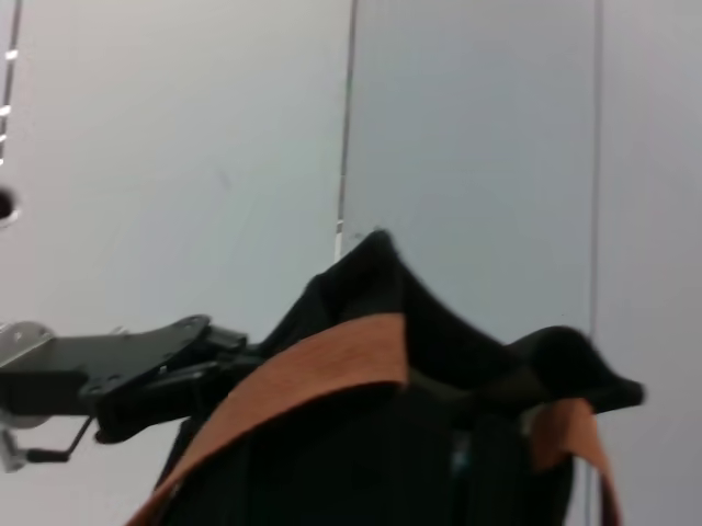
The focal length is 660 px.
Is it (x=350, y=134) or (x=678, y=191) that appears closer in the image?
(x=678, y=191)

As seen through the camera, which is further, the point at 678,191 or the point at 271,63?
the point at 271,63

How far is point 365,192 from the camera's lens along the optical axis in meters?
0.842

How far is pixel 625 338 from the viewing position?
661 mm

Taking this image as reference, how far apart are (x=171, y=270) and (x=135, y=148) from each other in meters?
0.146

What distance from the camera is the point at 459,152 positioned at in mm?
746

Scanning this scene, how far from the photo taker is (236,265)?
83.1 cm

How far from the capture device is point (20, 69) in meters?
0.702

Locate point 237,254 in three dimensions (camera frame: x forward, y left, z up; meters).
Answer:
(0.832, 0.152, 0.012)

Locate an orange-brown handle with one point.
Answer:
[319, 373]

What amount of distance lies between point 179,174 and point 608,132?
0.479 m

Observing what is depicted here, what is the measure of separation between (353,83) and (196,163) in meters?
0.231

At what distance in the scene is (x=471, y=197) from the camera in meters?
0.732

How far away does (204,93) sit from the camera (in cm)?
80.7

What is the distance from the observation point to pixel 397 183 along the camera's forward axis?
80.6 cm

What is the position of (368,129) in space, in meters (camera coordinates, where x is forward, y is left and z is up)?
(0.848, -0.012, 0.172)

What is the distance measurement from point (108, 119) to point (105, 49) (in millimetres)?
78
